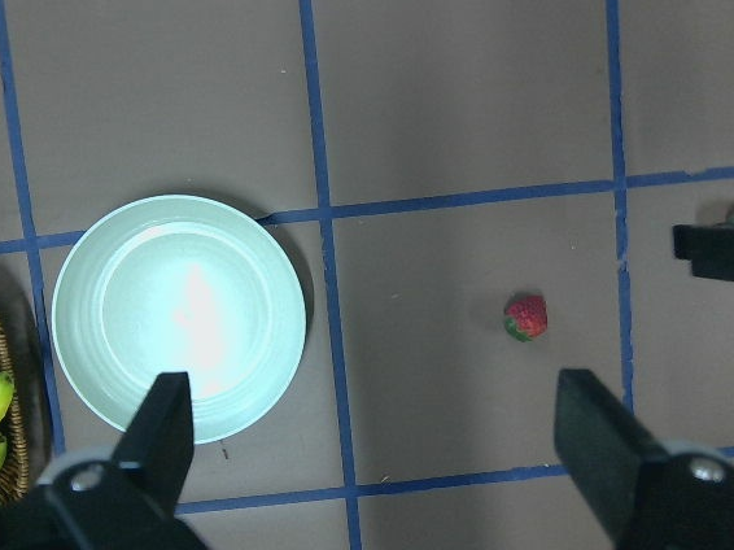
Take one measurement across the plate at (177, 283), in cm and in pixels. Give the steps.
Physical size ~ 19.5 cm
Edges: (55, 293), (304, 339)
Size in pixels = sqrt((304 - 55)**2 + (339 - 293)**2) = 253 px
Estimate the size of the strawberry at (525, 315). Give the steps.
Physical size ~ 3.6 cm
Edges: (525, 296), (525, 340)
Size in pixels = 340 - 296 = 44 px
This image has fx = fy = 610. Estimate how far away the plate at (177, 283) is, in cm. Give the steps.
Distance from the camera = focal length * physical size / size in pixels = 610 * 19.5 / 253 = 47.0 cm
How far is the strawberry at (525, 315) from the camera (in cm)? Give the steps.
Distance from the camera = focal length * physical size / size in pixels = 610 * 3.6 / 44 = 49.9 cm
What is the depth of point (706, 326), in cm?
50.2
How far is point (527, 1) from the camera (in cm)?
47.3
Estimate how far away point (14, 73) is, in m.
0.47
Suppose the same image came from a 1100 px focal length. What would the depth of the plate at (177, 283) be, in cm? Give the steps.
Distance from the camera = focal length * physical size / size in pixels = 1100 * 19.5 / 253 = 84.8 cm
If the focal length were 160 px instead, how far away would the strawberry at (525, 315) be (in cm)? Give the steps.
Distance from the camera = focal length * physical size / size in pixels = 160 * 3.6 / 44 = 13.1 cm
